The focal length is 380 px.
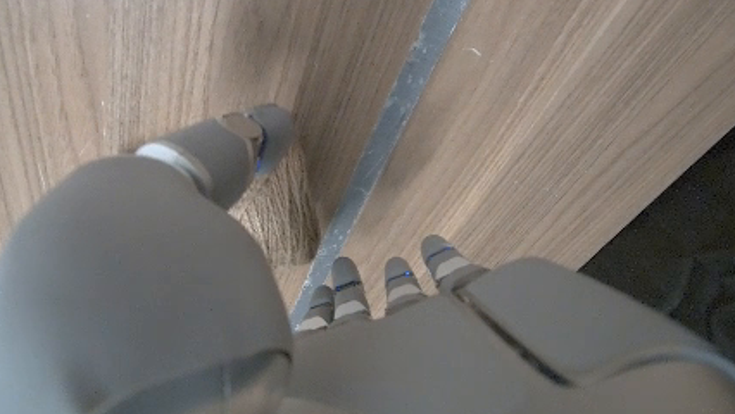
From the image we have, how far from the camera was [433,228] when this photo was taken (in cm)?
32.5

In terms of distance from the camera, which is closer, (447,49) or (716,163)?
(447,49)

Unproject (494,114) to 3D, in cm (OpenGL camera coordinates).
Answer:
(7.7, 5.3, -27.3)

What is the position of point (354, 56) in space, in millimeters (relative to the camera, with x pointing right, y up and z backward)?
(-9, 74, -215)

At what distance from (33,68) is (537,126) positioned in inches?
11.81

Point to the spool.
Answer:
(282, 211)

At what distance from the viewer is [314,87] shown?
217 millimetres

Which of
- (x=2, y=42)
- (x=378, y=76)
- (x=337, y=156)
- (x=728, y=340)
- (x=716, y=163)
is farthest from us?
(x=716, y=163)

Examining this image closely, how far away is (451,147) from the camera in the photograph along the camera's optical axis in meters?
0.277

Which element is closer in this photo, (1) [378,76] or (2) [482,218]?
(1) [378,76]

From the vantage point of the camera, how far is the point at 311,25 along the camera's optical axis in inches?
7.75

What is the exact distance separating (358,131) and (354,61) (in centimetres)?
4.1

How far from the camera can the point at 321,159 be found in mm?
248

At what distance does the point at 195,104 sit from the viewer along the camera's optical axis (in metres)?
0.198

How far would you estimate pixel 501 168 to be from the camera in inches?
12.02

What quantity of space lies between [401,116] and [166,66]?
5.44 inches

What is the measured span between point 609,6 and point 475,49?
76mm

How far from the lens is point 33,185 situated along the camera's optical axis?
0.624 ft
